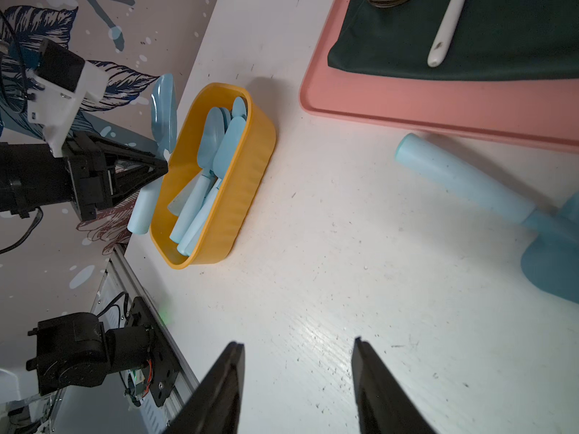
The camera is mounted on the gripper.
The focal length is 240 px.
To grasp the yellow storage box seen at (248,181), the jaws have to slide left.
